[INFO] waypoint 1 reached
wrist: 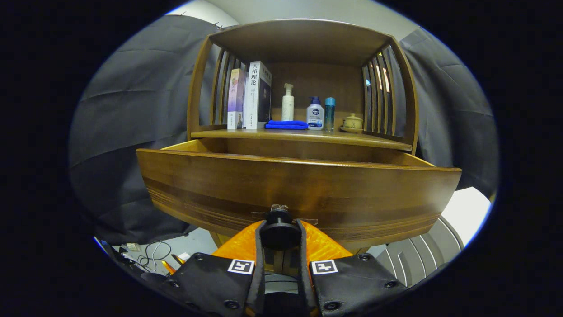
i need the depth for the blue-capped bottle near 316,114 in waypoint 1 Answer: Roughly 48.1 cm
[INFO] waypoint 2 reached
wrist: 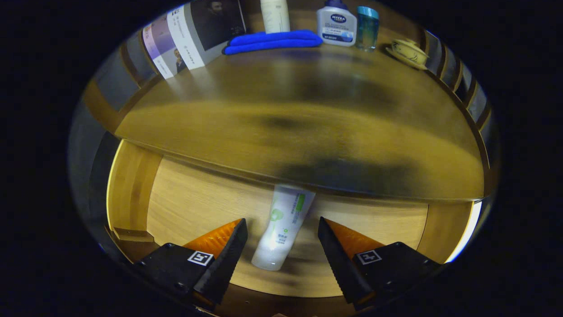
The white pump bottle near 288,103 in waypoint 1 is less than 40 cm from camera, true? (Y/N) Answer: N
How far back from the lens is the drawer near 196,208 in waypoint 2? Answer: Roughly 20.5 cm
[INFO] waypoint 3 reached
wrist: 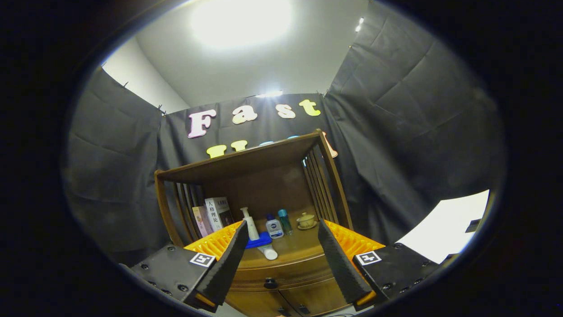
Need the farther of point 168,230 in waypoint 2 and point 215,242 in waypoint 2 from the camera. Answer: Point 168,230 in waypoint 2
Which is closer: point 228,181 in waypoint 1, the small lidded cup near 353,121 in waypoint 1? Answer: Point 228,181 in waypoint 1
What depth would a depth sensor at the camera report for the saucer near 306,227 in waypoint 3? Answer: Roughly 56.7 cm
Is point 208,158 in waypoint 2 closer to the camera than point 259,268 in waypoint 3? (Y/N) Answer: Y
